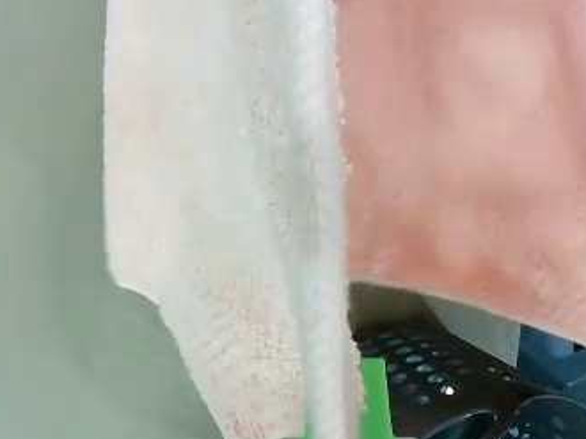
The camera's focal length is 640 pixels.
As seen in the photo, which lies farther from the camera: the surface at 460,395 or the surface at 107,274?
The surface at 107,274.
Range to the surface at 485,404? A rough figure will do.
354 mm.
Depth-wise, the surface at 354,39 or the surface at 201,411: which comes first?
The surface at 354,39.
Give me the depth of the surface at 428,354. A rough figure will do.
466 mm.
For this image, determine the depth of the surface at 43,80. A rough figure will do.
454 mm.
Checking: how far is the surface at 460,395 from the surface at 43,80? A rough figure will do.
369 mm.
